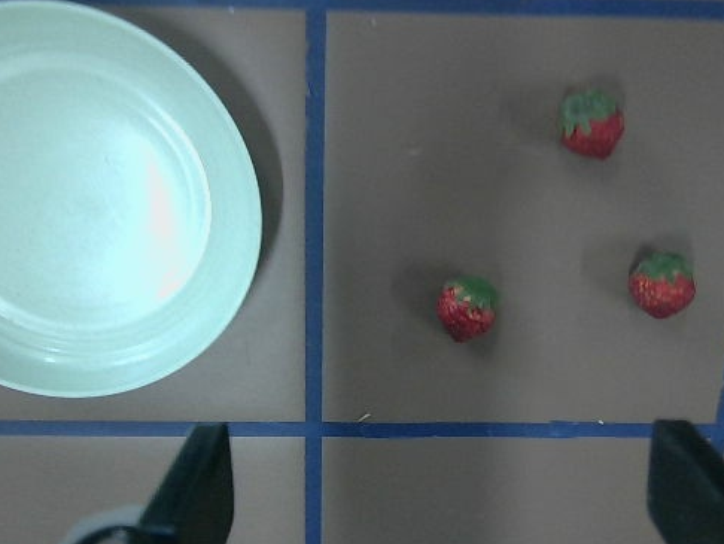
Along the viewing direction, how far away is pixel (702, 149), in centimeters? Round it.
35 cm
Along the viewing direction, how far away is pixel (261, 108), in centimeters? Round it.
35 cm
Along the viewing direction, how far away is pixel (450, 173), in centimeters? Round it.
36 cm
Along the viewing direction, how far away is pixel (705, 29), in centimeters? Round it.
33 cm
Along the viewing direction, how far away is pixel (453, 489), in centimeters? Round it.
42 cm
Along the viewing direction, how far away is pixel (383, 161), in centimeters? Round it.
36 cm
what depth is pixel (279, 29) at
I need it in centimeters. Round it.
34 cm
